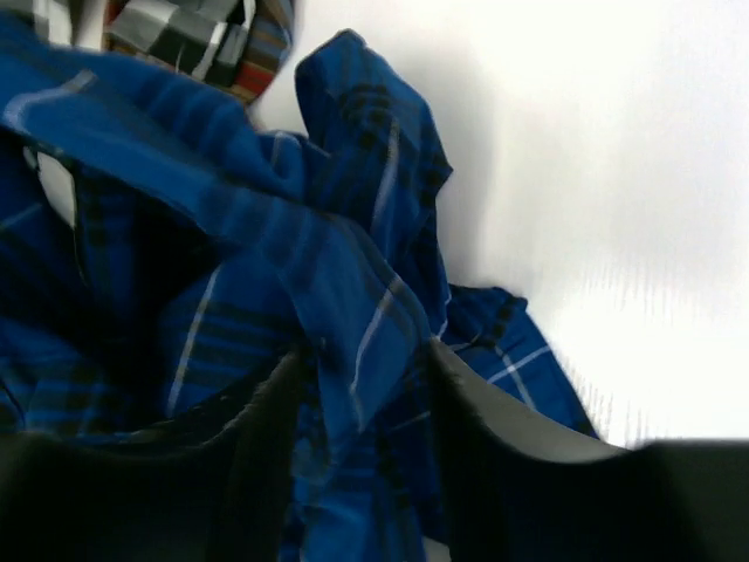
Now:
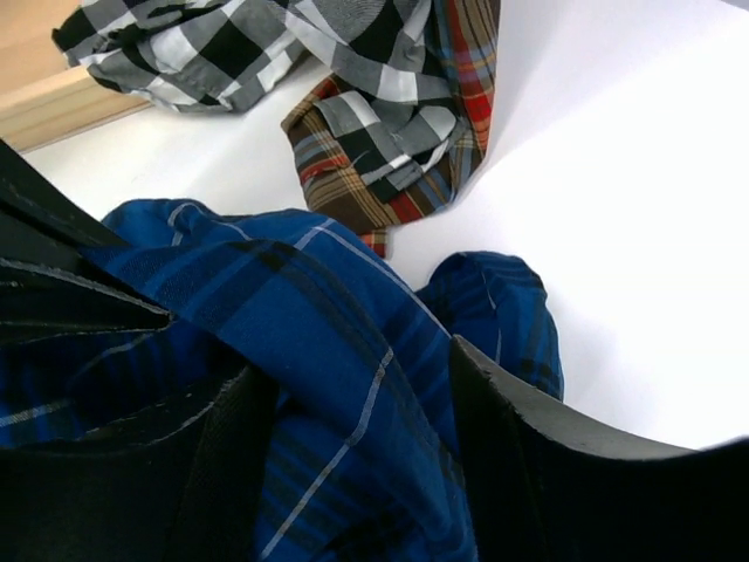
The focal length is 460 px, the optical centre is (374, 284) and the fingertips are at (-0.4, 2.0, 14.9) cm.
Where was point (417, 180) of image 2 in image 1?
[247, 42]
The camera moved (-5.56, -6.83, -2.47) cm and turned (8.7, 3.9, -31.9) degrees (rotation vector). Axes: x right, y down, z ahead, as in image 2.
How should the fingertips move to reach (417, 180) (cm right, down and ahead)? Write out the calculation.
Same point in image 1: (247, 42)
Lens distortion: small
With the camera's turn undone = (247, 42) rotated by (-8.7, -3.9, 31.9) degrees = (346, 84)
Parallax in y = 84 - 180 = -96 px
Pixels from centre = 84 - 284 = -200 px
Depth = (focal length · move down - pixels from centre · move ahead) / parallax = (460 · (-6.83) - (-200) · (-2.47)) / (-96) = (-3141.8 - 494) / (-96) = -3635.8 / (-96) = 37.9 cm
Right of the camera = (x - centre x) · depth / focal length = (417 - 374) · 37.9 / 460 = 3.5 cm
Down from the camera = (y - centre y) · depth / focal length = (180 - 284) · 37.9 / 460 = -8.6 cm
Offset = (right, down, depth) - fingertips = (3.5, -8.6, 37.9) - (-0.4, 2.0, 14.9) = (3.9, -10.6, 23.0) cm
Between the fingers? no
